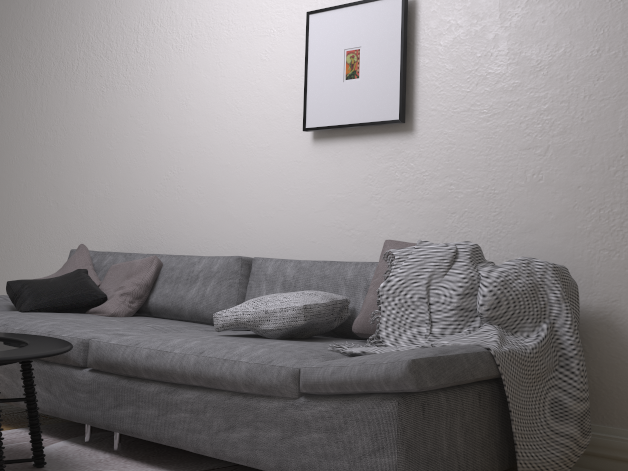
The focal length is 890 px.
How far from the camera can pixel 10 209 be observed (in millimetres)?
6030

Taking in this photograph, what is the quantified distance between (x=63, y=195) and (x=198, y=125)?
1317 millimetres

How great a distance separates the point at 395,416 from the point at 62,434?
1758 mm

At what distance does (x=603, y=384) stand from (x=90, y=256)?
272cm

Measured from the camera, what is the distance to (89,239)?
5.40 m

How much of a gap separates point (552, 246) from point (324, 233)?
115cm

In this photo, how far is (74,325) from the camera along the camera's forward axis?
3704 millimetres

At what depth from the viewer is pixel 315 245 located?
13.7ft

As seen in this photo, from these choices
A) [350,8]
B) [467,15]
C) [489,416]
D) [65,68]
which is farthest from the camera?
[65,68]

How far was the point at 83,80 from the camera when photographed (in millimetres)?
5521

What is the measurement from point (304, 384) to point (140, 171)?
2769mm

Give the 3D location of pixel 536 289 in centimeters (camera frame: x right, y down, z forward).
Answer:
(76, 18, 305)

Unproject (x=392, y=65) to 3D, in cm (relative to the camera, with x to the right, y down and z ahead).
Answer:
(34, -74, 383)

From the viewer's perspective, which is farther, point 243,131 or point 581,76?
point 243,131

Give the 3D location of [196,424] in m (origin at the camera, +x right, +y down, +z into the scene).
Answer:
(-0.39, 0.62, 2.96)

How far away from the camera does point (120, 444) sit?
339cm

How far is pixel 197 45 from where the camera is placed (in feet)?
15.8

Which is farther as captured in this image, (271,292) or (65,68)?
(65,68)

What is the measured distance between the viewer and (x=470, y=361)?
2613mm

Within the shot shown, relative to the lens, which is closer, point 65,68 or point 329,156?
point 329,156

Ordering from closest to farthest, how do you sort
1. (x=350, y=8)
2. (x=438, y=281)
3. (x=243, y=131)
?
(x=438, y=281)
(x=350, y=8)
(x=243, y=131)

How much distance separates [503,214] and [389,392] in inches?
50.9

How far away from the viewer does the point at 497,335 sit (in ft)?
9.26
